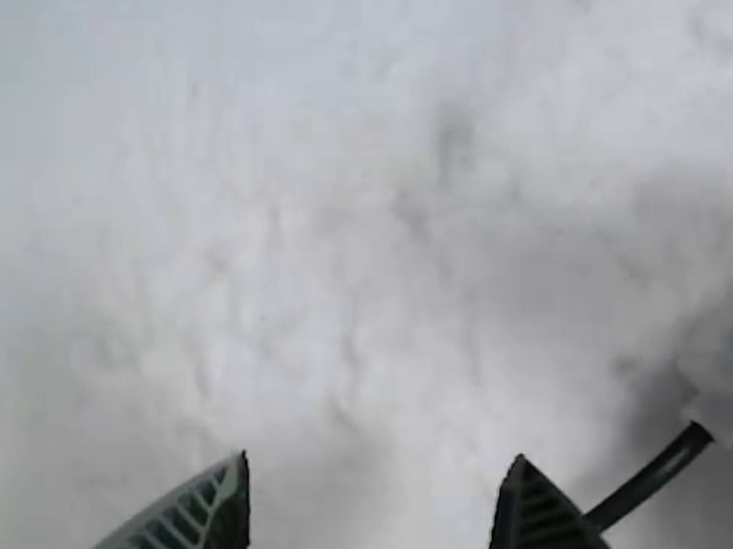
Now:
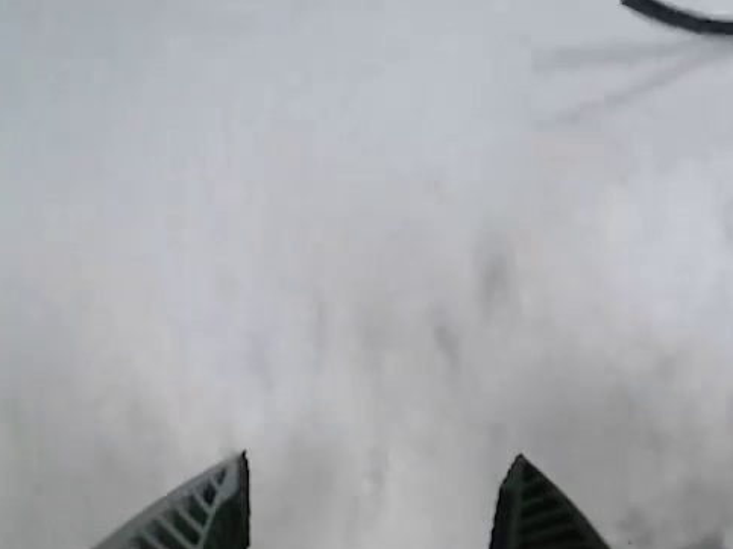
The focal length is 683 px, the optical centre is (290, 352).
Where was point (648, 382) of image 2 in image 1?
[626, 216]
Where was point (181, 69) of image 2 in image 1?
out of view
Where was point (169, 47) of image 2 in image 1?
out of view
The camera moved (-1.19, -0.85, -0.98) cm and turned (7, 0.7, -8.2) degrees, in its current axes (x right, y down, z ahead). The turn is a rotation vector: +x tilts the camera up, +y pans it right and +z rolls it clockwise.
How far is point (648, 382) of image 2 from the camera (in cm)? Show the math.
In image 1: (626, 216)
Lens distortion: small
Without the rotation = (626, 216) rotated by (-7, -0.7, 8.2) degrees = (621, 349)
Disparity in y = 349 − 382 = -33 px
Pixels from centre = 349 − 352 = -3 px
Depth = (focal length × move down − pixels from centre × move ahead) ÷ disparity = (683 × (-0.85) − (-3) × (-0.98)) ÷ (-33) = (-580.55 − 2.94) ÷ (-33) = -583.49 ÷ (-33) = 17.7 cm
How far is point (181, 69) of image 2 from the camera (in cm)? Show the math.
In image 1: out of view, so can't triangulate
Depth by eye ≈ 26.7 cm
